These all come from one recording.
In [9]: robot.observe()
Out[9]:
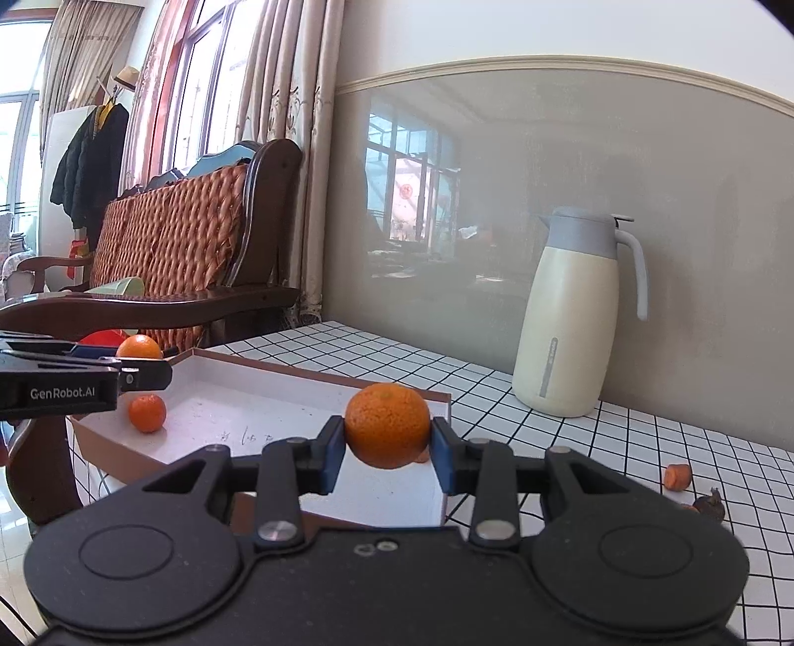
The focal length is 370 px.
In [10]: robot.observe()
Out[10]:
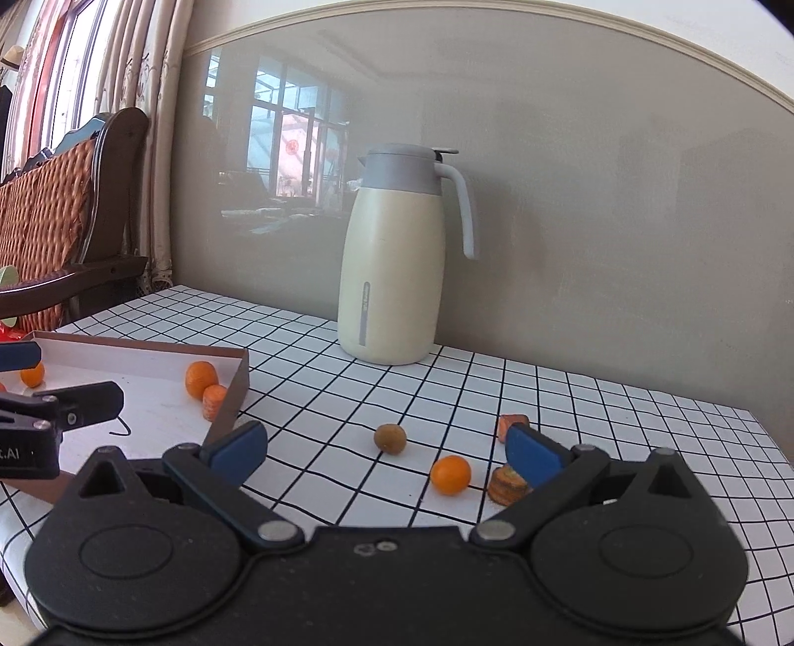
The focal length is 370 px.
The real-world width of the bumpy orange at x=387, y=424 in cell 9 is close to three centimetres.
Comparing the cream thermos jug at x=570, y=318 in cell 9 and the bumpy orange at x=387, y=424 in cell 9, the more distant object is the cream thermos jug.
